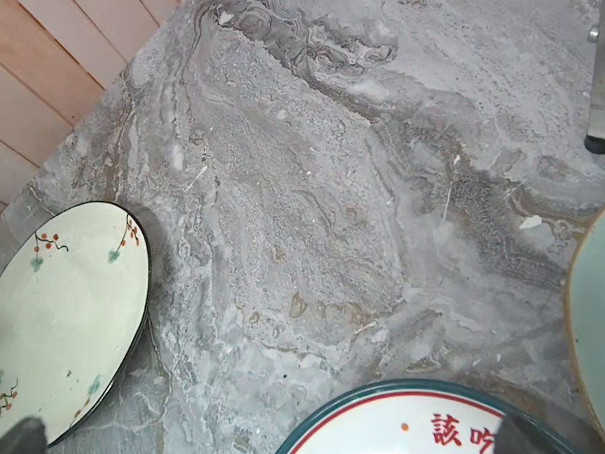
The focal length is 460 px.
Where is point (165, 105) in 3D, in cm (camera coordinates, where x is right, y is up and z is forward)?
(-15.5, 12.7, 49.6)

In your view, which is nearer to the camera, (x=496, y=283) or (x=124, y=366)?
(x=496, y=283)

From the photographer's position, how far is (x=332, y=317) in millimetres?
316

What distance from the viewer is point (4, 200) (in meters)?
0.611

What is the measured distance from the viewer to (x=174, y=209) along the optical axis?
1.378ft

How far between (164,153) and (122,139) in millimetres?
77

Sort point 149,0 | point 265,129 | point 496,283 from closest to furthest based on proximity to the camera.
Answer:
point 496,283 < point 265,129 < point 149,0

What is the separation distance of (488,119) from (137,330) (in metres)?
0.302

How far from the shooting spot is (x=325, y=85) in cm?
41.1

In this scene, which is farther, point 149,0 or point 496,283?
point 149,0

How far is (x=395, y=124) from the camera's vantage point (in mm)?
362

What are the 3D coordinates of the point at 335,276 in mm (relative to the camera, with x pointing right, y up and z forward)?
(22, -31, 327)

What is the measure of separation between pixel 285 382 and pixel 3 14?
0.520 meters

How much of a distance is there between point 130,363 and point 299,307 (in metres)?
0.147

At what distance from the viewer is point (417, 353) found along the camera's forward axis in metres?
0.287

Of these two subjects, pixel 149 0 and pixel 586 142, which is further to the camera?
pixel 149 0

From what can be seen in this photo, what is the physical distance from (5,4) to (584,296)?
62.8 cm

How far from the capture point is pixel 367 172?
353 millimetres

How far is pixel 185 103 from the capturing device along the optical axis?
48.3 cm

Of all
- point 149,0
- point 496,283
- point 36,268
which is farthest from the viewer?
point 149,0

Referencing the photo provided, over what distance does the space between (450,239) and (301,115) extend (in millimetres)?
171

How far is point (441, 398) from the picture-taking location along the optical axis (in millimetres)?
257

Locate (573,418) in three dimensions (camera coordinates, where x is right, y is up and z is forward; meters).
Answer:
(0.134, -0.087, 0.247)
